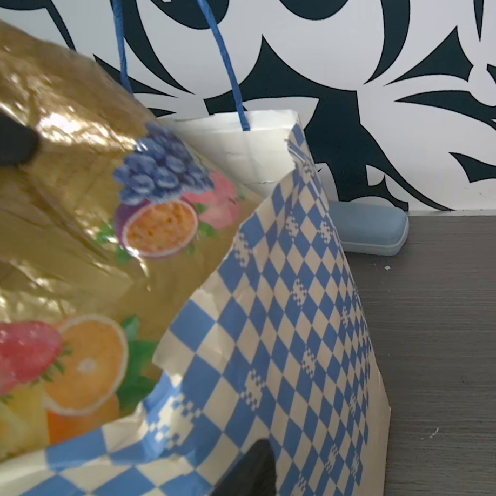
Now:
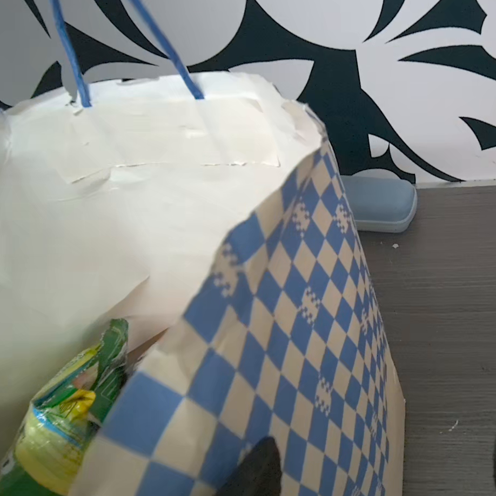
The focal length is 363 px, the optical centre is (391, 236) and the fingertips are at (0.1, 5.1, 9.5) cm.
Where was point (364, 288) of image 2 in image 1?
[346, 290]
